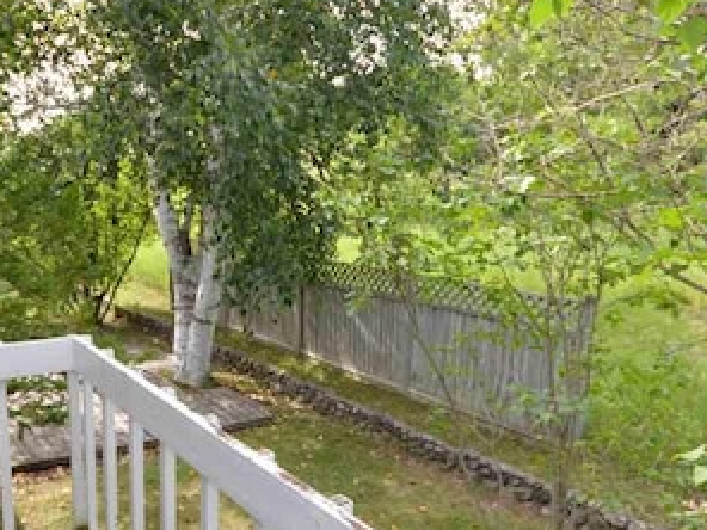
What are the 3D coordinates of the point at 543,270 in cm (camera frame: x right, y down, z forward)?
(85, 4, 340)

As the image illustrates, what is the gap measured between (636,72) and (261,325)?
27.1ft

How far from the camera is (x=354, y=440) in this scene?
726cm

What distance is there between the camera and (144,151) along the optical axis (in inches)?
242

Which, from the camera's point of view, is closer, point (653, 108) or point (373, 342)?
point (653, 108)

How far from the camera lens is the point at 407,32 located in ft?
21.3

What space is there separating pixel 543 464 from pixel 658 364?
3302mm

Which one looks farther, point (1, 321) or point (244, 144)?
point (244, 144)

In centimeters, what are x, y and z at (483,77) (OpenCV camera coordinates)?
(74, -108, 441)

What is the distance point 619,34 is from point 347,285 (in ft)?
20.2

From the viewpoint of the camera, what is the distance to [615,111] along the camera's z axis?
11.3 feet

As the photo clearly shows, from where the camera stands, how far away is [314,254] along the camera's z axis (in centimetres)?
637

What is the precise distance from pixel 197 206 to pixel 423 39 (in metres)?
2.65

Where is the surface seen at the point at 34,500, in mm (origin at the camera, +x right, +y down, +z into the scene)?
(-2705, 1992, 5650)

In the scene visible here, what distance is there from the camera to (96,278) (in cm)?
1065

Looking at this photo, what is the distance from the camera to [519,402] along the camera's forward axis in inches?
137

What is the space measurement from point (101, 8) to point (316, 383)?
485cm

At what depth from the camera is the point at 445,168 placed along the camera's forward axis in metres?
4.34

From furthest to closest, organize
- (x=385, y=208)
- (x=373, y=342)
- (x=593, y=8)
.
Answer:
(x=373, y=342), (x=385, y=208), (x=593, y=8)

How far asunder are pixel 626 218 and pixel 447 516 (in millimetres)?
3545

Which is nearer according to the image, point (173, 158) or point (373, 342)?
point (173, 158)

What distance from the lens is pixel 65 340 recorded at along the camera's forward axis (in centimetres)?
290

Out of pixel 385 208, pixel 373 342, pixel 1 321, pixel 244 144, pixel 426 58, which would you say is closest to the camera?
pixel 385 208
